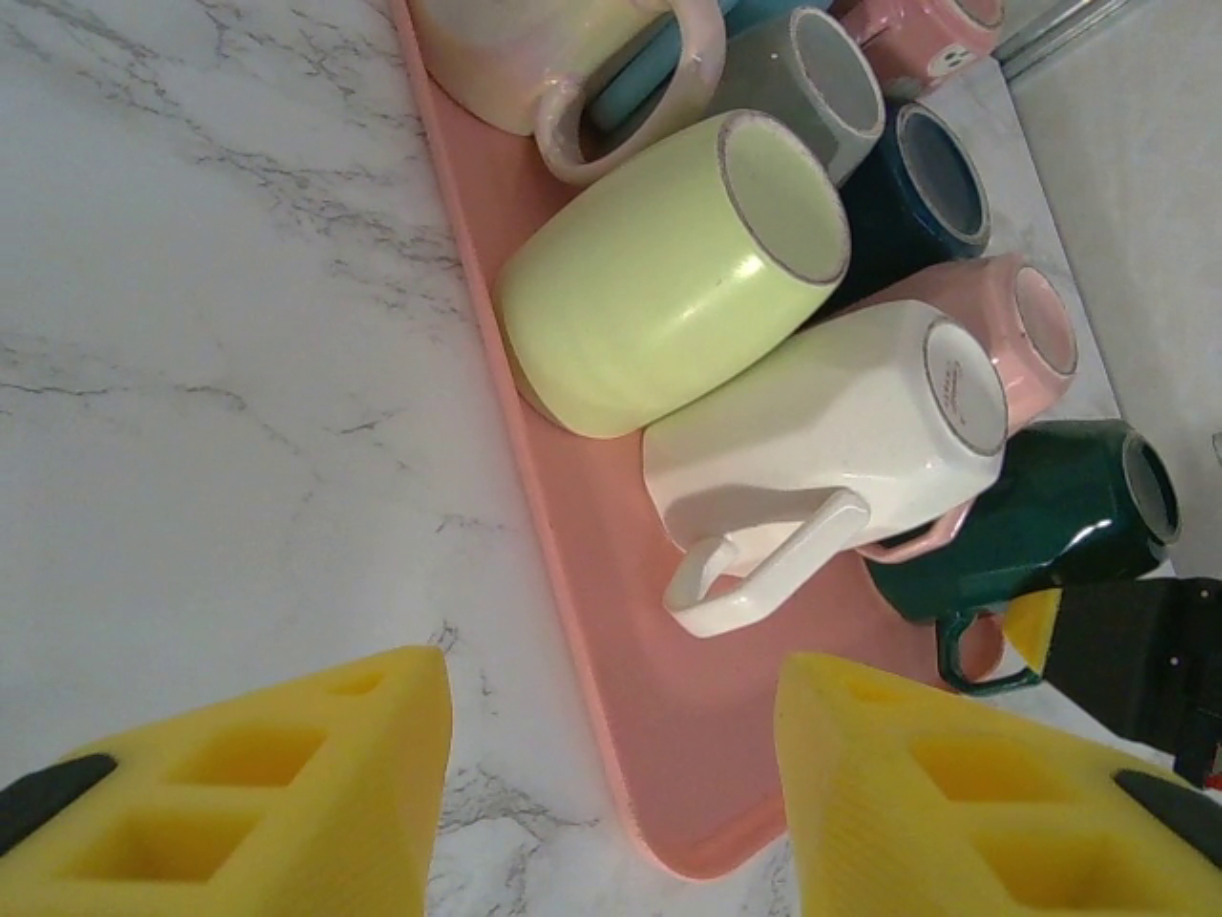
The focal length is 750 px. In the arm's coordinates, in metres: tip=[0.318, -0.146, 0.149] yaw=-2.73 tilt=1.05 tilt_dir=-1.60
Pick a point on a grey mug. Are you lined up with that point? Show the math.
Grey mug: at (814, 86)
Going straight down, the gripper lands at: (309, 719)
Error right in the picture ≈ 0.101 m
Error up in the picture ≈ 0.198 m
Picture right, in the arm's axes = (cos(yaw), sin(yaw)) = (cos(-2.73), sin(-2.73)) = (-0.916, -0.400)
Picture up, in the arm's axes = (-sin(yaw), cos(yaw)) = (0.400, -0.916)
Move = error right · picture right + error up · picture up = 0.101 · (-0.916, -0.400) + 0.198 · (0.400, -0.916) = (-0.013, -0.222) m
Goal = tip + move = (0.318, -0.146) + (-0.013, -0.222) = (0.305, -0.368) m
Length of the move = √((-0.013)² + (-0.222)²) = 0.222 m
Lined up (within 0.02 m)? 0.222 ≥ 0.02, so no
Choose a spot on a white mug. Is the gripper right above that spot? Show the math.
White mug: at (821, 449)
Going straight down, the gripper lands at: (309, 719)
Error right in the picture ≈ 0.118 m
Error up in the picture ≈ 0.081 m
Picture right, in the arm's axes = (cos(yaw), sin(yaw)) = (cos(-2.73), sin(-2.73)) = (-0.916, -0.400)
Picture up, in the arm's axes = (-sin(yaw), cos(yaw)) = (0.400, -0.916)
Move = error right · picture right + error up · picture up = 0.118 · (-0.916, -0.400) + 0.081 · (0.400, -0.916) = (-0.076, -0.121) m
Goal = tip + move = (0.318, -0.146) + (-0.076, -0.121) = (0.242, -0.267) m
Length of the move = √((-0.076)² + (-0.121)²) = 0.143 m
Lined up (within 0.02 m)? 0.143 ≥ 0.02, so no
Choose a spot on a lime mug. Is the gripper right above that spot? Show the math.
Lime mug: at (659, 287)
Going straight down, the gripper lands at: (309, 719)
Error right in the picture ≈ 0.058 m
Error up in the picture ≈ 0.118 m
Picture right, in the arm's axes = (cos(yaw), sin(yaw)) = (cos(-2.73), sin(-2.73)) = (-0.916, -0.400)
Picture up, in the arm's axes = (-sin(yaw), cos(yaw)) = (0.400, -0.916)
Move = error right · picture right + error up · picture up = 0.058 · (-0.916, -0.400) + 0.118 · (0.400, -0.916) = (-0.006, -0.131) m
Goal = tip + move = (0.318, -0.146) + (-0.006, -0.131) = (0.312, -0.277) m
Length of the move = √((-0.006)² + (-0.131)²) = 0.131 m
Lined up (within 0.02 m)? 0.131 ≥ 0.02, so no
